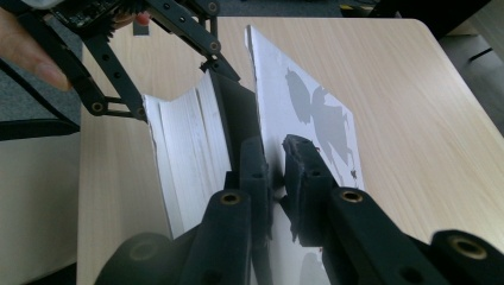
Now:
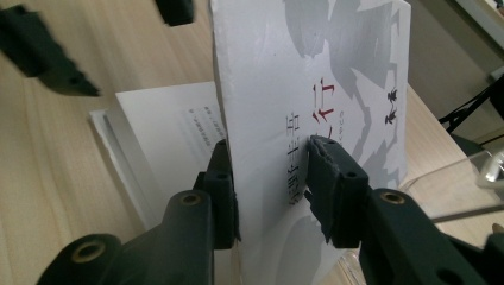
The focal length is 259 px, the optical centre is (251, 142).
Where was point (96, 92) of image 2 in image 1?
moved
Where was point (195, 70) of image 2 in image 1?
hidden
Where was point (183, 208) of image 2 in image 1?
on the gripper
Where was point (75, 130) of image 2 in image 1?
hidden
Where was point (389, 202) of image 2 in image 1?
on the gripper
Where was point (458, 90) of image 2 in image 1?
out of view
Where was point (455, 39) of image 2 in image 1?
out of view
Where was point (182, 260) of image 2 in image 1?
on the gripper
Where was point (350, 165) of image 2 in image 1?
on the gripper
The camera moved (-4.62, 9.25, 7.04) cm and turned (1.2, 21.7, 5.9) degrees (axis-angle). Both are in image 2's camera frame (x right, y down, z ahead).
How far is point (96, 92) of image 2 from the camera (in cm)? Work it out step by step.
Same point in image 1: it moved, so can't triangulate
Estimated depth ≈ 11.2 cm
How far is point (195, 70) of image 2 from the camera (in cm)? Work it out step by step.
Same point in image 1: hidden, so can't triangulate
Estimated depth ≈ 22.8 cm
